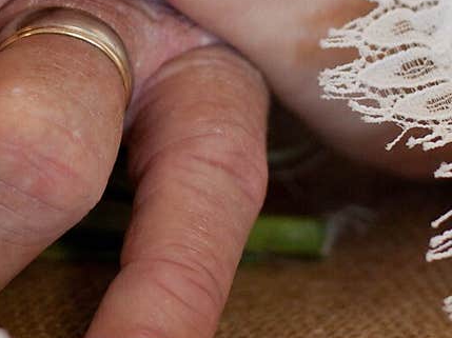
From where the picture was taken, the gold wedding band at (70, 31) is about thirty-one centimetres away.
